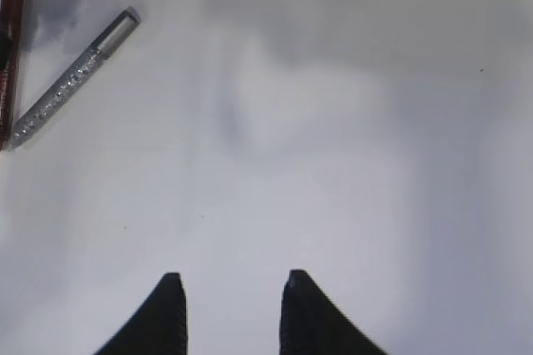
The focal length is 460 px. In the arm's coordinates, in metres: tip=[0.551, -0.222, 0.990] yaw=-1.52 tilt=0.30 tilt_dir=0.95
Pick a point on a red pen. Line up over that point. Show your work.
Red pen: at (6, 117)
Going straight down, the gripper lands at: (294, 157)
Gap right in the picture ≈ -0.206 m
Gap up in the picture ≈ 0.022 m
Picture right, in the arm's axes = (cos(yaw), sin(yaw)) = (cos(-1.52), sin(-1.52)) = (0.051, -0.999)
Picture up, in the arm's axes = (-sin(yaw), cos(yaw)) = (0.999, 0.051)
Move = gap right · picture right + gap up · picture up = -0.206 · (0.051, -0.999) + 0.022 · (0.999, 0.051) = (0.011, 0.207) m
Goal = tip + move = (0.551, -0.222) + (0.011, 0.207) = (0.562, -0.015) m
Length of the move = √(0.011² + 0.207²) = 0.207 m
Lined up before moving (within 0.02 m)? 0.207 ≥ 0.02, so no
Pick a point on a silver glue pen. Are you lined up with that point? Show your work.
Silver glue pen: at (109, 41)
Going straight down, the gripper lands at: (294, 157)
Gap right in the picture ≈ -0.123 m
Gap up in the picture ≈ 0.073 m
Picture right, in the arm's axes = (cos(yaw), sin(yaw)) = (cos(-1.52), sin(-1.52)) = (0.051, -0.999)
Picture up, in the arm's axes = (-sin(yaw), cos(yaw)) = (0.999, 0.051)
Move = gap right · picture right + gap up · picture up = -0.123 · (0.051, -0.999) + 0.073 · (0.999, 0.051) = (0.067, 0.127) m
Goal = tip + move = (0.551, -0.222) + (0.067, 0.127) = (0.618, -0.095) m
Length of the move = √(0.067² + 0.127²) = 0.144 m
Lined up (within 0.02 m)? 0.144 ≥ 0.02, so no
